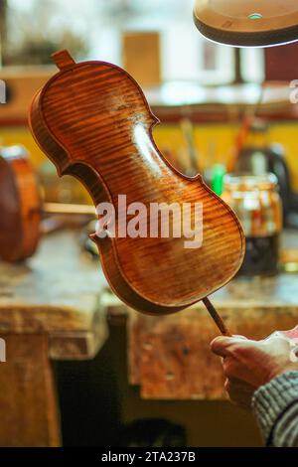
Please determine whether the spot at pixel [176, 257] is closer to the camera than the spot at pixel [76, 390]. Reply YES or NO. -> YES.
What distance is the jar lid at pixel [250, 182] from the camera at? -> Roughly 192 cm.
What's the distance to the glass jar at pixel [256, 220] from the camera position? -> Roughly 191 cm.
The spot at pixel [244, 22] — depth? -> Roughly 127 cm.
